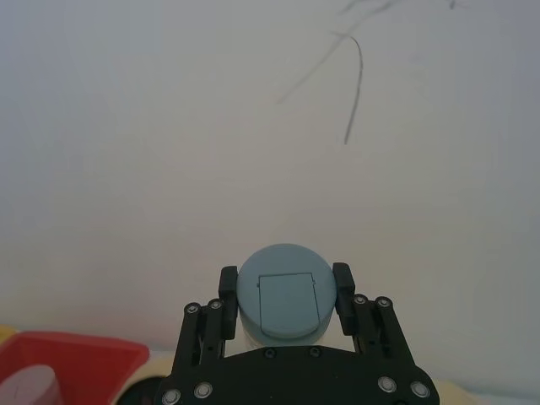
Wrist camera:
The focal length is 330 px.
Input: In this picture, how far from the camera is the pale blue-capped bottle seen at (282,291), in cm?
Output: Around 14.8 cm.
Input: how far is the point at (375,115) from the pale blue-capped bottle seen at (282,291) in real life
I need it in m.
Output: Around 0.269 m.
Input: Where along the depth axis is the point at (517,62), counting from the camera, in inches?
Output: Around 12.8 in.
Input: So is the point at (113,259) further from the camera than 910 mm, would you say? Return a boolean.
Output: False
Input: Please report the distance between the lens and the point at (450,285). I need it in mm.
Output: Around 397 mm.
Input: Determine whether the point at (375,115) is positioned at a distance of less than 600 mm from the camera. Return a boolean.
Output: True
